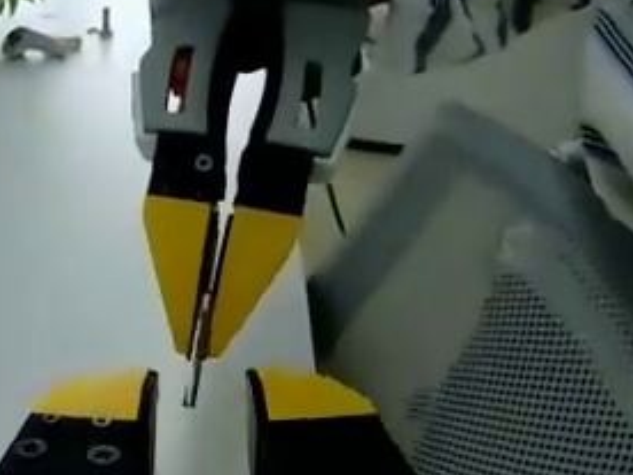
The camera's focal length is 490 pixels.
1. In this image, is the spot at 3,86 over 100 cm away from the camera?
no
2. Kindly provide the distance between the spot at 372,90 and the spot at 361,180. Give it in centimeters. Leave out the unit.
50.4
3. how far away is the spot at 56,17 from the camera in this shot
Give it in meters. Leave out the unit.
1.032
